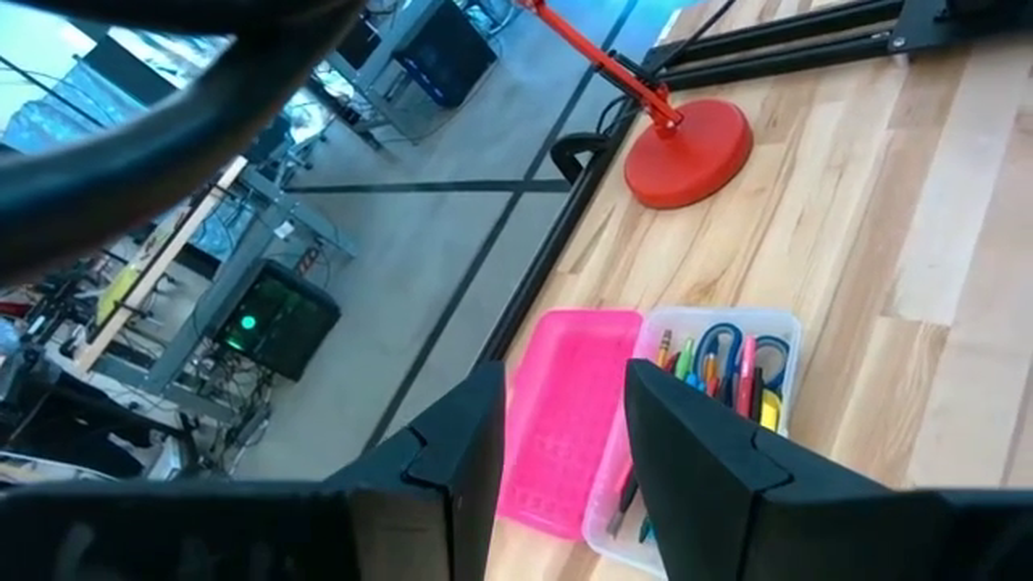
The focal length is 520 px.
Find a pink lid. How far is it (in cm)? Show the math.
Pixel: (568, 381)
Edge pixels: (528, 524), (590, 310)
Apparent size = √((590 − 528)² + (524 − 310)²) = 223 px
True size ≈ 21.7 cm
Depth = focal length × true size / apparent size = 520 × 21.7 / 223 = 50.6 cm
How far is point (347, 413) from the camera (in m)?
2.36
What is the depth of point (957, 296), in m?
0.37
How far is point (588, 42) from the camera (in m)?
0.59
